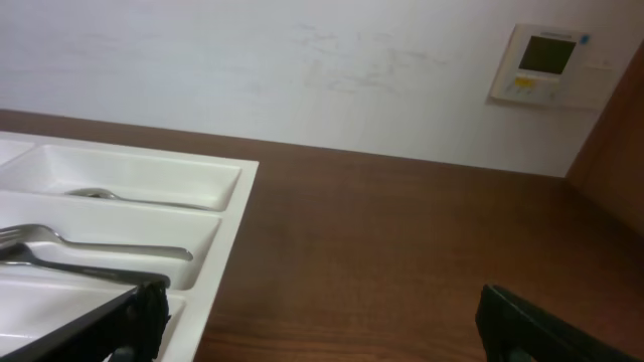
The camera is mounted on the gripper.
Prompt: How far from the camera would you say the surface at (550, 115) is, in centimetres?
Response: Roughly 62.0 cm.

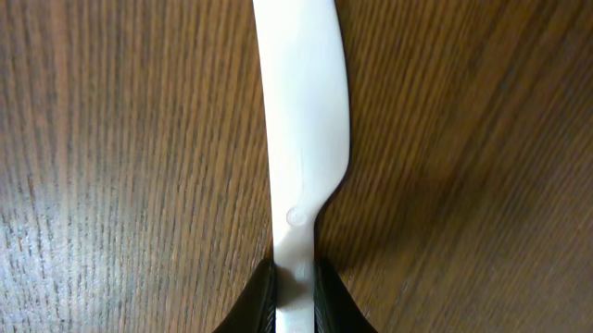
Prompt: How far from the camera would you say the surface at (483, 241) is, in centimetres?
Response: Roughly 10.2 cm.

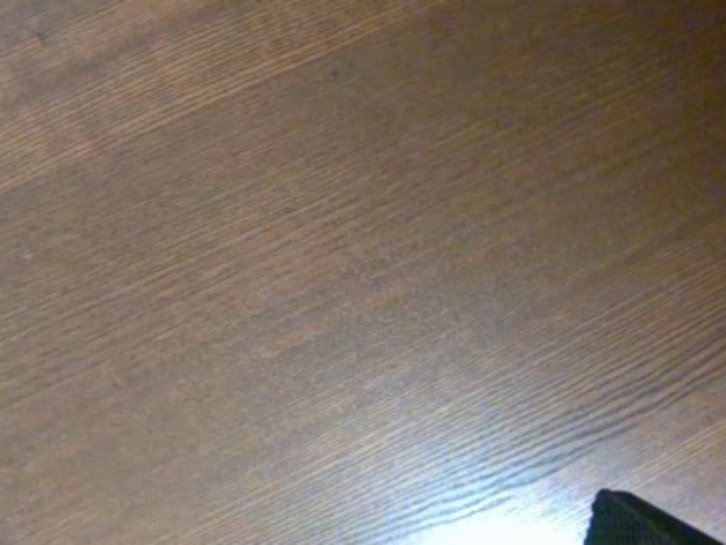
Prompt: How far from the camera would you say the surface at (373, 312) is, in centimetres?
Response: Roughly 37.4 cm.

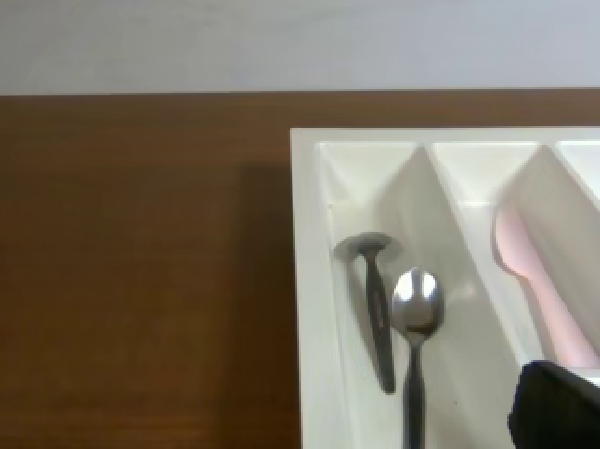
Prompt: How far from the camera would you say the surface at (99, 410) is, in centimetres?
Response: Roughly 29.3 cm.

